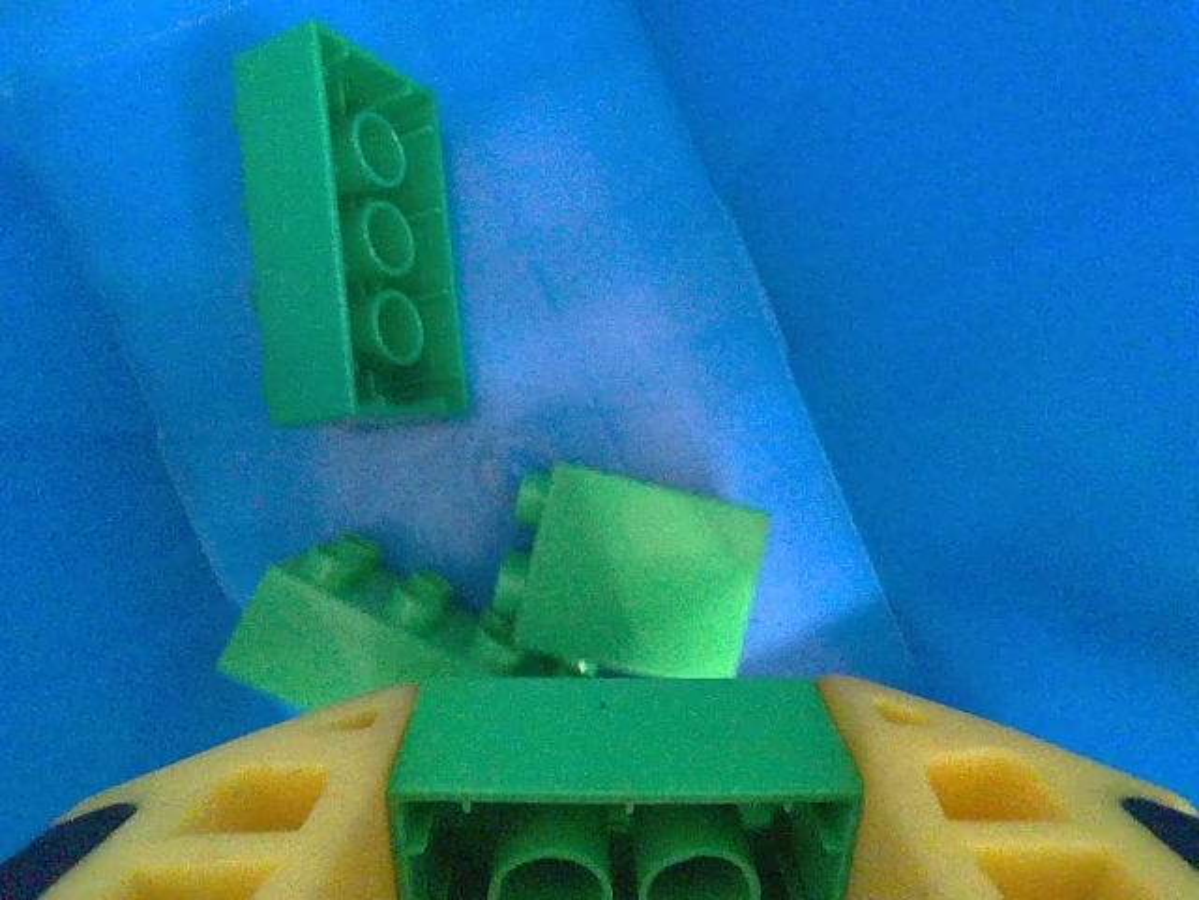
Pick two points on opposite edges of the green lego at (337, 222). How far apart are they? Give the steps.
Actual span ≈ 3.7 cm
Opposite edges: (250, 232), (449, 211)
Apparent span = sqrt((449 - 250)^2 + (232 - 211)^2) = 200 px
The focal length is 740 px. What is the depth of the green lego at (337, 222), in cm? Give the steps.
Depth = focal length * actual span / apparent span = 740 * 3.7 / 200 = 13.7 cm
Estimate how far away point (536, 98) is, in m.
0.154
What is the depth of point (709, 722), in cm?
7.4
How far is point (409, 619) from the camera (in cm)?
12.6
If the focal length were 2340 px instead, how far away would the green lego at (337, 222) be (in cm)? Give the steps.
Depth = focal length * actual span / apparent span = 2340 * 3.7 / 200 = 43.3 cm
